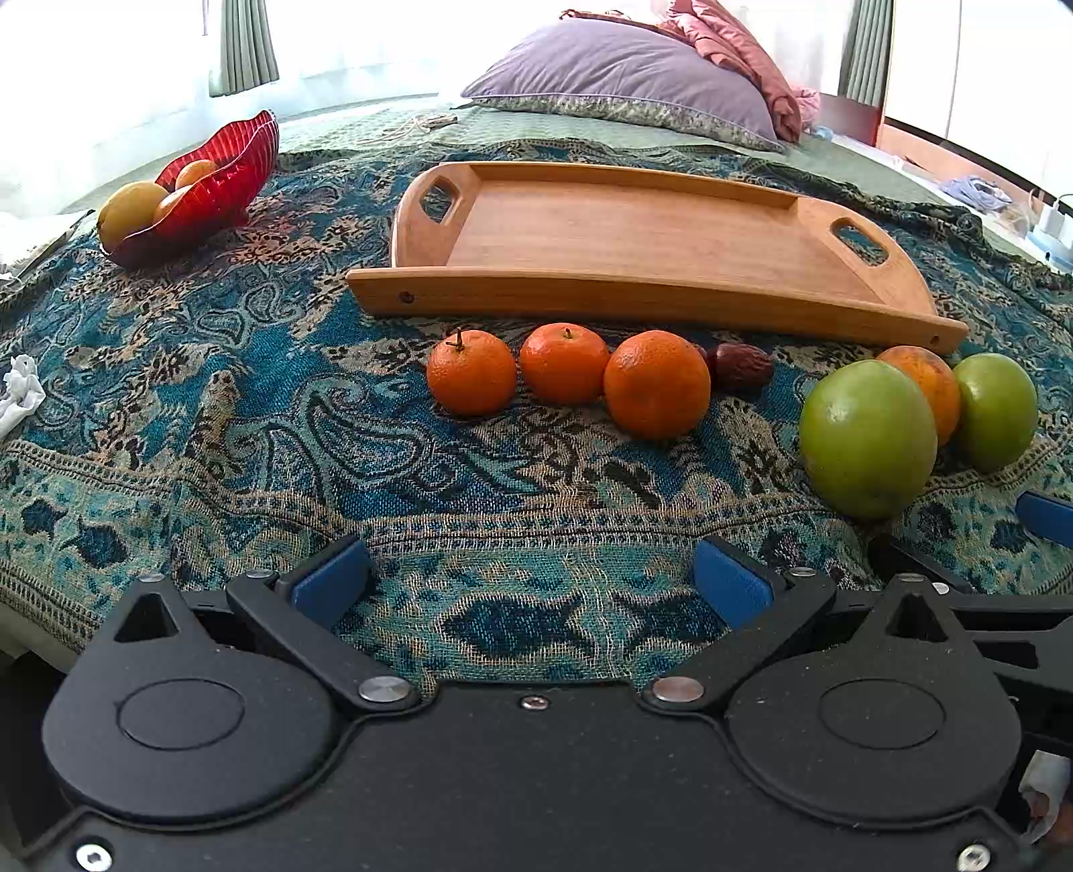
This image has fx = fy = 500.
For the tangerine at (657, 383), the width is 0.041 m.
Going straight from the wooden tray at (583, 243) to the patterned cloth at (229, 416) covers 0.237 m.
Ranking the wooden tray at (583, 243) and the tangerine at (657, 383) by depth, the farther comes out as the wooden tray.
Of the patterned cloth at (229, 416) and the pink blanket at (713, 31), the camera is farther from the pink blanket.
